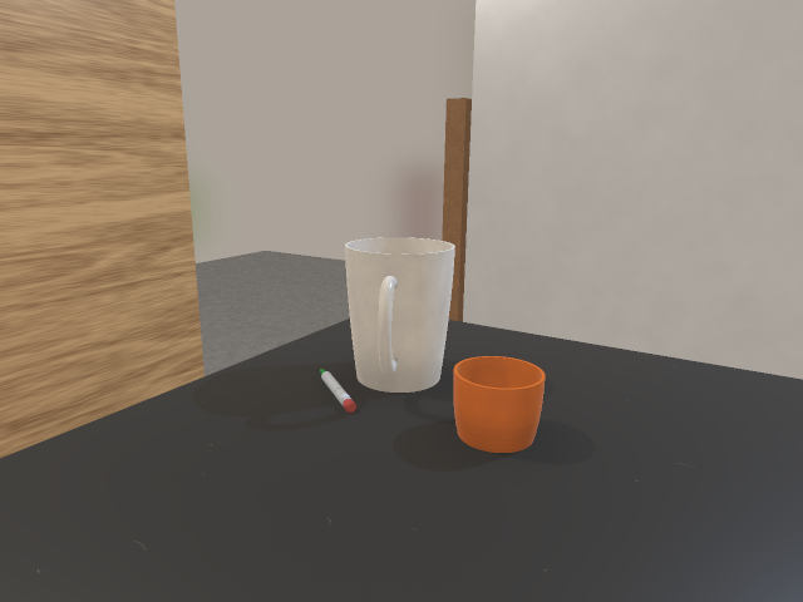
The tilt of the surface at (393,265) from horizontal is 89 deg.
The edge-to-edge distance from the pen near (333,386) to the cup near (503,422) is 7.8 centimetres.
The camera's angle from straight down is 76 deg.
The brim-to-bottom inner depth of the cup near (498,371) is 4.3 centimetres.
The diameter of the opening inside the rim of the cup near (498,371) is 5.8 centimetres.
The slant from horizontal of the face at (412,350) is 84 deg.
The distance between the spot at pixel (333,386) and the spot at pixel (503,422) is 15.5 centimetres.
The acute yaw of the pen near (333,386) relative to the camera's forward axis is 24 deg.
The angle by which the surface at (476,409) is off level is 87 deg.
